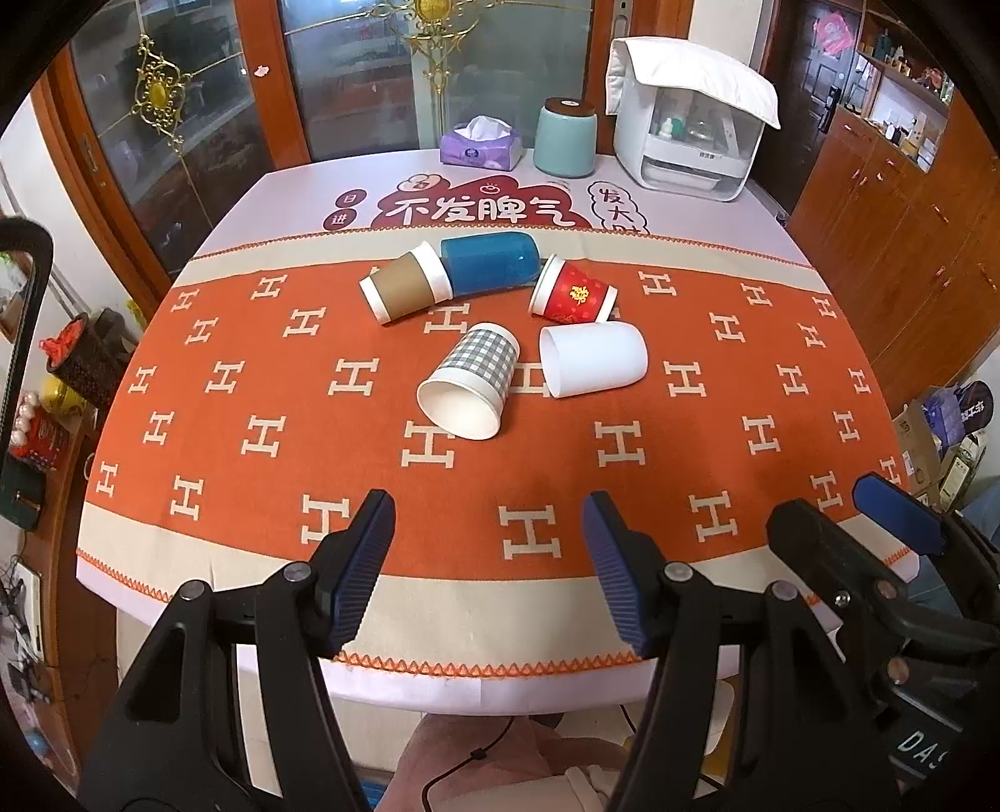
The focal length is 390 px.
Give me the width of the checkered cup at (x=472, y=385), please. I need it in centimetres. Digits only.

6.4

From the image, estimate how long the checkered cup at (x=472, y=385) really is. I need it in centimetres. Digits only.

10.5

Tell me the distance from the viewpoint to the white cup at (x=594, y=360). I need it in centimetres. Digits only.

34.2

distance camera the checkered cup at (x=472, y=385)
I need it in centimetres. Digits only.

30.5

